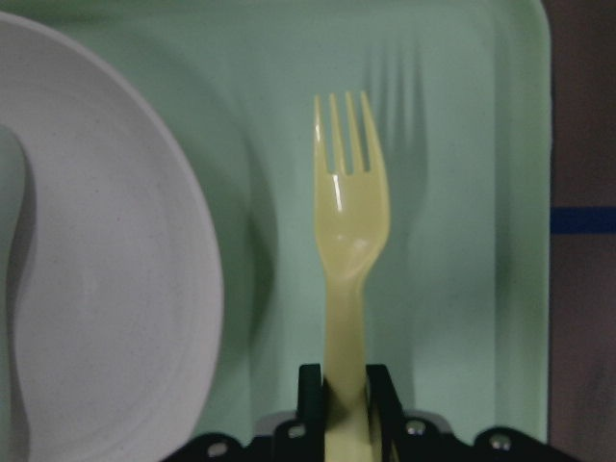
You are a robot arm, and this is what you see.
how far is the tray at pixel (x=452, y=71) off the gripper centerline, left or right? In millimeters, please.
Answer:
I'd say 41 millimeters to the right.
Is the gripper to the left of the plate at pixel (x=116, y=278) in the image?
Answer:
no
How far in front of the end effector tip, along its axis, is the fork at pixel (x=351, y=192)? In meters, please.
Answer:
It's 0.009 meters.
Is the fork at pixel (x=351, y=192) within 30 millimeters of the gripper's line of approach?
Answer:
no
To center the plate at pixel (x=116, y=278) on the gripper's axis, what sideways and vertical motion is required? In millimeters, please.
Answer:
You'd move 91 millimeters to the left and 37 millimeters up.
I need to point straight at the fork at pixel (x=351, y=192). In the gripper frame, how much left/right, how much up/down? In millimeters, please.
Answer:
To center the fork at pixel (x=351, y=192) on the tool axis, the gripper moves 3 millimeters to the right and 72 millimeters up.
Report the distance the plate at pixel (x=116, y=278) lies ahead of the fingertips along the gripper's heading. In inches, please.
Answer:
Still 1.0 inches.
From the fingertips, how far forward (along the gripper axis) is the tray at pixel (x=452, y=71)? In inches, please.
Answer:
Around 0.7 inches forward.
